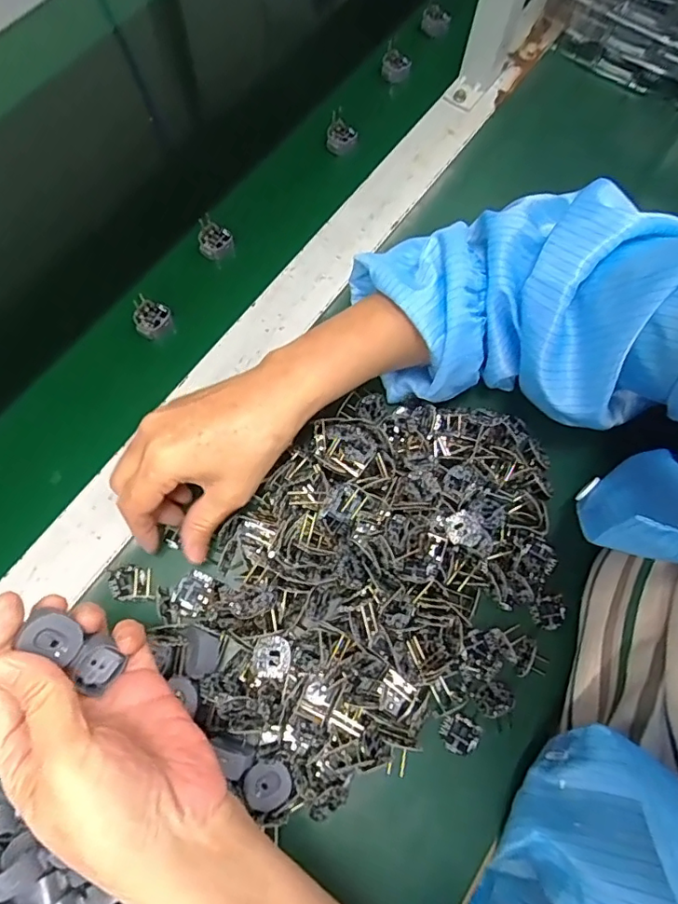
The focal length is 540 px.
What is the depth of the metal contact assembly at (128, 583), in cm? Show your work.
Endpoints: (107, 582), (151, 582)
Actual size ≈ 3.0 cm
Size in the image = 151 - 107 = 44 px
Distance = focal length · actual size / size in the image = 540 · 3.0 / 44 = 36.8 cm
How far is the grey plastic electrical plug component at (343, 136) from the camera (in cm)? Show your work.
Endpoints: (337, 112), (337, 156)
Actual size ≈ 4.0 cm
Size in the image = 156 - 112 = 44 px
Distance = focal length · actual size / size in the image = 540 · 4.0 / 44 = 49.1 cm
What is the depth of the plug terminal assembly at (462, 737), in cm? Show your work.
Endpoints: (438, 733), (482, 733)
Actual size ≈ 2.7 cm
Size in the image = 482 - 438 = 44 px
Distance = focal length · actual size / size in the image = 540 · 2.7 / 44 = 33.1 cm
